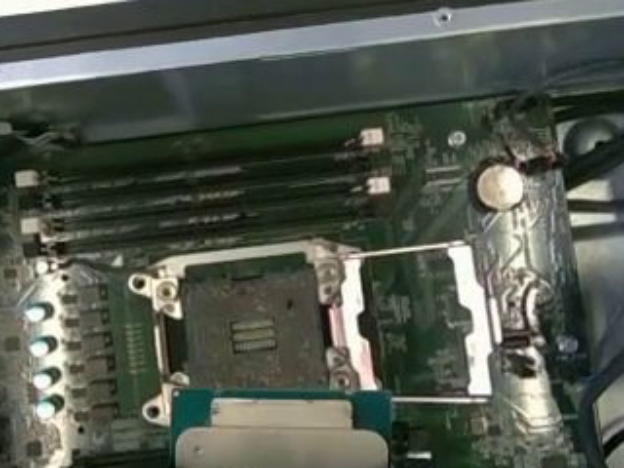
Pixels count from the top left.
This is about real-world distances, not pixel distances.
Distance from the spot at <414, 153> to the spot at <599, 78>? Around 8.6 centimetres
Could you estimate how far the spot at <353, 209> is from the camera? Around 34.1 centimetres
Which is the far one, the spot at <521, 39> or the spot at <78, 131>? The spot at <78, 131>
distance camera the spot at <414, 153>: Around 34.6 centimetres
